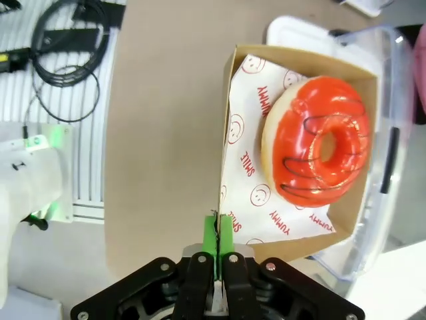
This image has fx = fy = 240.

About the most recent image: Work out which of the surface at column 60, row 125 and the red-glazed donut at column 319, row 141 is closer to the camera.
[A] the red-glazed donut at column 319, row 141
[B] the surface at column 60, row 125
[A] the red-glazed donut at column 319, row 141
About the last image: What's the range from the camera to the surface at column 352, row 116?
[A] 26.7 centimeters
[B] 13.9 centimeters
[B] 13.9 centimeters
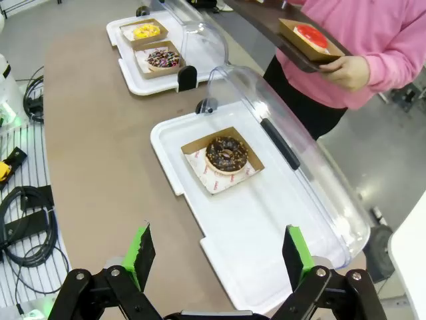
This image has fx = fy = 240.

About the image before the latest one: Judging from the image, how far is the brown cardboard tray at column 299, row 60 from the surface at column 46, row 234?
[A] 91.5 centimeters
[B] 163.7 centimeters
[B] 163.7 centimeters
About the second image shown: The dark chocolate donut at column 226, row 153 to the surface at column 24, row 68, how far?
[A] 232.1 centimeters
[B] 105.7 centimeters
[A] 232.1 centimeters
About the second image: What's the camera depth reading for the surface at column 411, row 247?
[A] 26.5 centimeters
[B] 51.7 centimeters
[B] 51.7 centimeters
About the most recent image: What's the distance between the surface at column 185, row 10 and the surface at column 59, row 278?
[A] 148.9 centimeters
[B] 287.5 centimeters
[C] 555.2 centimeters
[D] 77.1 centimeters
[D] 77.1 centimeters
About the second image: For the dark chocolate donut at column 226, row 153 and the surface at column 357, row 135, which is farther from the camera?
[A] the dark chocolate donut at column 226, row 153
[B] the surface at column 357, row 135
[B] the surface at column 357, row 135
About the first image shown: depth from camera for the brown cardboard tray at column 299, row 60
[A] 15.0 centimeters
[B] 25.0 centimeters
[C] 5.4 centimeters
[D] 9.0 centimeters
[A] 15.0 centimeters
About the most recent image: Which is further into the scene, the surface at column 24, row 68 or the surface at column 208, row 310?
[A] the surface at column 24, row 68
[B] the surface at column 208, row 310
[A] the surface at column 24, row 68
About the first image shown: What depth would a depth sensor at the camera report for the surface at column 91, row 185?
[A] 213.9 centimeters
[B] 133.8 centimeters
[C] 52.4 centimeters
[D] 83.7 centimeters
[C] 52.4 centimeters
